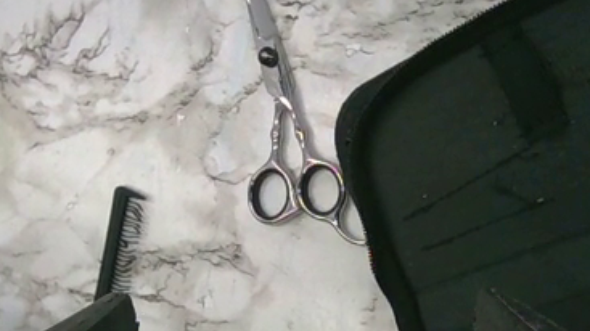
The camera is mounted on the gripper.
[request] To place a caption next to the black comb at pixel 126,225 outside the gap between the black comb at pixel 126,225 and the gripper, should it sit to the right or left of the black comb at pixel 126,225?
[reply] left
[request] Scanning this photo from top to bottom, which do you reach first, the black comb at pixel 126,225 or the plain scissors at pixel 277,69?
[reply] the plain scissors
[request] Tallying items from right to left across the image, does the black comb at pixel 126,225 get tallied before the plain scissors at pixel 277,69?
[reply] no
